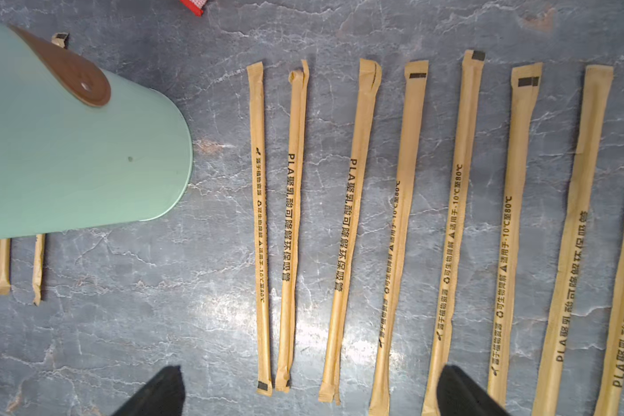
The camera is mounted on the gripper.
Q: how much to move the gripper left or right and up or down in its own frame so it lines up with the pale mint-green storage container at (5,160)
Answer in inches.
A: The gripper should go 5.0 in left and 2.0 in up.
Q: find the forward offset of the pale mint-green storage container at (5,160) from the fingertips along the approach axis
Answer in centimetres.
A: 5.6 cm in the pointing direction.
